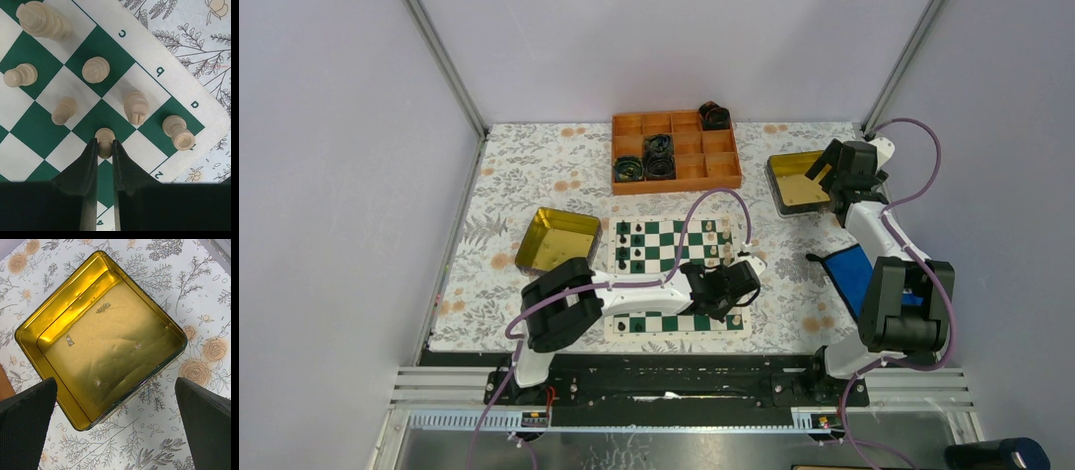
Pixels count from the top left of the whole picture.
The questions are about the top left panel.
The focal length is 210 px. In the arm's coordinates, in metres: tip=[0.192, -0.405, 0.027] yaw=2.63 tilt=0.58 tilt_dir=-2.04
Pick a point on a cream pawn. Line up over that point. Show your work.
Cream pawn: pixel (104, 134)
Going straight down, the gripper lands at: (107, 138)
Gap right in the image ≈ -0.003 m
Gap up in the image ≈ 0.003 m
Image right, in the arm's axes = (cos(yaw), sin(yaw)) = (cos(2.63), sin(2.63)) = (-0.872, 0.490)
Image up, in the arm's axes = (-sin(yaw), cos(yaw)) = (-0.490, -0.872)
Move = gap right × image right + gap up × image up = -0.003 × (-0.872, 0.490) + 0.003 × (-0.490, -0.872) = (0.001, -0.004) m
Goal = tip + move = (0.192, -0.405) + (0.001, -0.004) = (0.193, -0.409) m
Distance to move = √(0.001² + (-0.004)²) = 0.004 m
Lined up to begin with (within 0.02 m)? 0.004 < 0.02, so yes
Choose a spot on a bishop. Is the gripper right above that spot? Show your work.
Bishop: pixel (96, 70)
Going straight down, the gripper lands at: (107, 138)
Gap right in the image ≈ -0.006 m
Gap up in the image ≈ 0.053 m
Image right, in the arm's axes = (cos(yaw), sin(yaw)) = (cos(2.63), sin(2.63)) = (-0.872, 0.490)
Image up, in the arm's axes = (-sin(yaw), cos(yaw)) = (-0.490, -0.872)
Move = gap right × image right + gap up × image up = -0.006 × (-0.872, 0.490) + 0.053 × (-0.490, -0.872) = (-0.021, -0.049) m
Goal = tip + move = (0.192, -0.405) + (-0.021, -0.049) = (0.171, -0.454) m
Distance to move = √((-0.021)² + (-0.049)²) = 0.053 m
Lined up (within 0.02 m)? 0.053 ≥ 0.02, so no
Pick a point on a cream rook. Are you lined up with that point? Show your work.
Cream rook: pixel (178, 132)
Going straight down, the gripper lands at: (107, 138)
Gap right in the image ≈ 0.047 m
Gap up in the image ≈ 0.013 m
Image right, in the arm's axes = (cos(yaw), sin(yaw)) = (cos(2.63), sin(2.63)) = (-0.872, 0.490)
Image up, in the arm's axes = (-sin(yaw), cos(yaw)) = (-0.490, -0.872)
Move = gap right × image right + gap up × image up = 0.047 × (-0.872, 0.490) + 0.013 × (-0.490, -0.872) = (-0.047, 0.012) m
Goal = tip + move = (0.192, -0.405) + (-0.047, 0.012) = (0.145, -0.393) m
Distance to move = √((-0.047)² + 0.012²) = 0.049 m
Lined up (within 0.02 m)? 0.049 ≥ 0.02, so no
